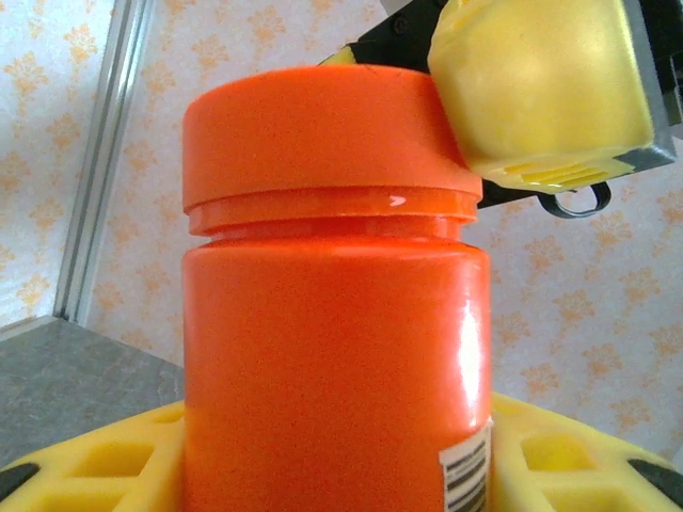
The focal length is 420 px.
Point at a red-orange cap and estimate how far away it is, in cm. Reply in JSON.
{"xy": [304, 128], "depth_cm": 5.4}
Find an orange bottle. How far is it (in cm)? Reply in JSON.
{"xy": [337, 293], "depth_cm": 5.2}
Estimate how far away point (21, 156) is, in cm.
54.8
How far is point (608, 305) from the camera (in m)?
0.61
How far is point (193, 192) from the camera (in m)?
0.06
